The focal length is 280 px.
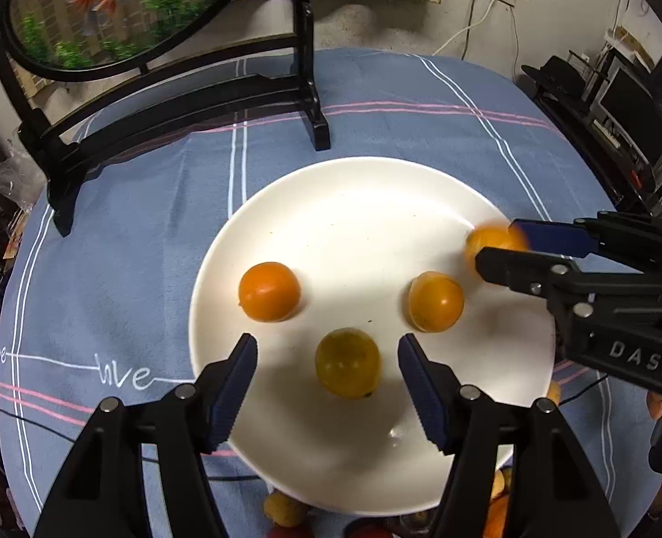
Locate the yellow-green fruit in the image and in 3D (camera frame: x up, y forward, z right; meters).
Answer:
[347, 361], at (-0.048, 0.139, 0.009)

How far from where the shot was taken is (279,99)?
0.892 feet

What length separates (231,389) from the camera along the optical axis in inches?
3.24

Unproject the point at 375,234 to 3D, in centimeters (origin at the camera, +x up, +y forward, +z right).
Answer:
(2.7, 21.3, 3.5)

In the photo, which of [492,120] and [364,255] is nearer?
[364,255]

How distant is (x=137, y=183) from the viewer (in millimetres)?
243

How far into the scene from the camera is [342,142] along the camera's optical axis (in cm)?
27.4

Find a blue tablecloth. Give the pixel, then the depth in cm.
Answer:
(147, 206), 22.7 cm

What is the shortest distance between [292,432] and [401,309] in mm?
111

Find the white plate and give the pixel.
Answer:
(348, 197)

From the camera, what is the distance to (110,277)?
0.194m

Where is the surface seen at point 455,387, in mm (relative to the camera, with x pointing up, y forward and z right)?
(-39, 79, 41)

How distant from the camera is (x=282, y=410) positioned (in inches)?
6.11

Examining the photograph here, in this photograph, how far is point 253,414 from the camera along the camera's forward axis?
0.478ft

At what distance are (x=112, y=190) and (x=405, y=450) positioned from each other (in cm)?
38.1

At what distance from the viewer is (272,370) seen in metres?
0.168

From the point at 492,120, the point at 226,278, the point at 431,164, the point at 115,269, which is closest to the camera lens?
the point at 226,278

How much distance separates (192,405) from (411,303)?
13.9 centimetres

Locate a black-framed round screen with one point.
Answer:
[115,21]

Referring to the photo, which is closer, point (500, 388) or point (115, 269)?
point (500, 388)

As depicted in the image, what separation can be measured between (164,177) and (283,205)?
6.11 inches
